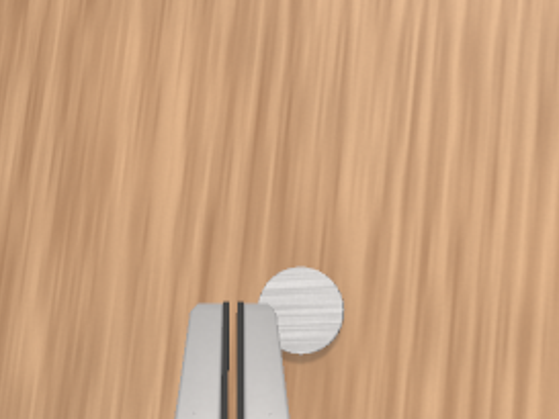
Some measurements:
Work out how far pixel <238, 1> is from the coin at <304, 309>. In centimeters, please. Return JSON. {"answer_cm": 7.2}
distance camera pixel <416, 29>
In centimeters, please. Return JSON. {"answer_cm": 17.6}
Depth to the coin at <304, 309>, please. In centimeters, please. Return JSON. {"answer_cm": 17.1}
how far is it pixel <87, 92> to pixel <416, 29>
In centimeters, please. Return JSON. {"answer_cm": 7.7}
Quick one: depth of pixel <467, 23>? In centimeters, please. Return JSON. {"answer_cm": 17.4}
